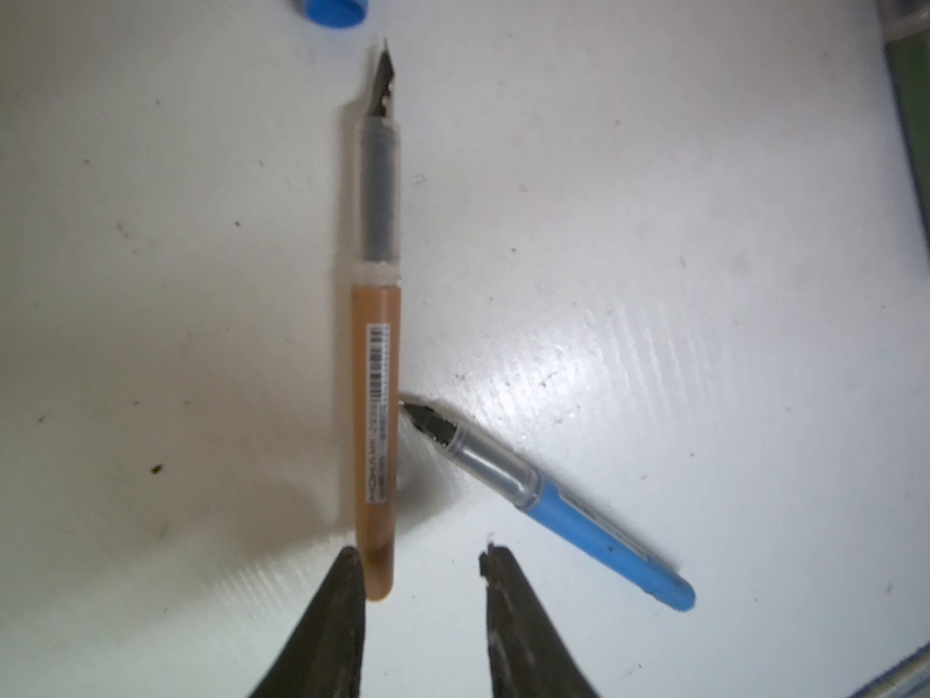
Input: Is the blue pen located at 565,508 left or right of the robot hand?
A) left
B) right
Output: B)
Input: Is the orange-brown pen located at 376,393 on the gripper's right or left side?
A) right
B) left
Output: B)
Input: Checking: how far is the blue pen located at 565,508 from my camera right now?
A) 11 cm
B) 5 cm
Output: A)
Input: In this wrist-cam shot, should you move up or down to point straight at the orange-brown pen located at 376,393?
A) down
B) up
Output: B)
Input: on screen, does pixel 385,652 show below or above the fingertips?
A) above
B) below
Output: B)
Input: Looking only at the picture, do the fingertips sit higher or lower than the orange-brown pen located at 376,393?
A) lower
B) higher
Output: A)
